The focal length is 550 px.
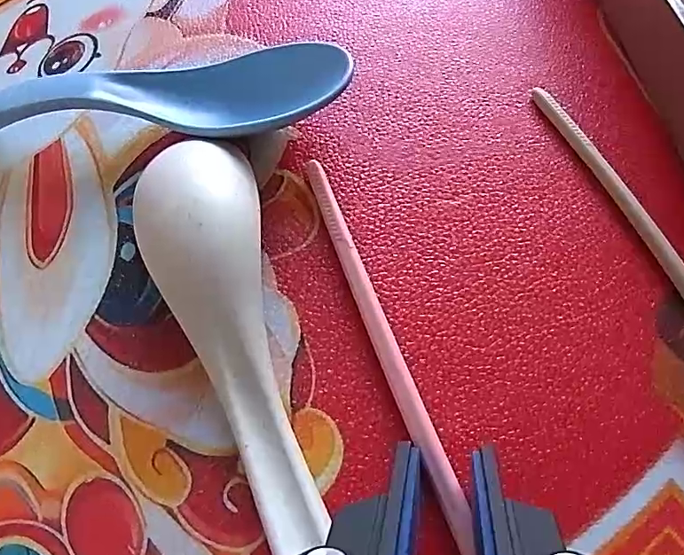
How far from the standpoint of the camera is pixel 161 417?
13.3 centimetres

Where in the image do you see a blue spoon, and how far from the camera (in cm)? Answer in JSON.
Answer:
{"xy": [176, 89], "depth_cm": 16.3}

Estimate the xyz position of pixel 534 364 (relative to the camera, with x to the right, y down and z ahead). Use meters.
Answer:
(0.050, 0.023, 0.137)

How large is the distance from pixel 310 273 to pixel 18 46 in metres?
0.18

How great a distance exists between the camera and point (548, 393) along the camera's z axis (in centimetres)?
13.3

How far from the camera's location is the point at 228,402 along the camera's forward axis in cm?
12.8

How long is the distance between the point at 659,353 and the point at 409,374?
0.07m

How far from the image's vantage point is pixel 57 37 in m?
0.20

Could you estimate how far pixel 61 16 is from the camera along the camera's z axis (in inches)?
7.97

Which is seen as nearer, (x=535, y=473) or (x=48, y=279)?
(x=535, y=473)

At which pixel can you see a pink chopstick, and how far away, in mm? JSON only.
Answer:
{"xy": [354, 282], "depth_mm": 146}

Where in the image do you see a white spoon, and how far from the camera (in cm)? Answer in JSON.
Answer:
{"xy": [217, 282], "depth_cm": 13.2}

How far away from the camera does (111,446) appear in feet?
0.43

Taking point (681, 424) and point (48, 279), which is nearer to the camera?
point (681, 424)

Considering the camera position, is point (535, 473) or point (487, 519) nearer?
point (487, 519)

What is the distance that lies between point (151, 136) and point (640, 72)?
0.18 meters

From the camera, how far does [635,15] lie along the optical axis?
0.559 feet

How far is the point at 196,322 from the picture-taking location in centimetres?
13.2

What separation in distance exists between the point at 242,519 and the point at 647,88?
7.86 inches

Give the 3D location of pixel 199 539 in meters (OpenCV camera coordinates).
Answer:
(-0.037, 0.063, 0.121)
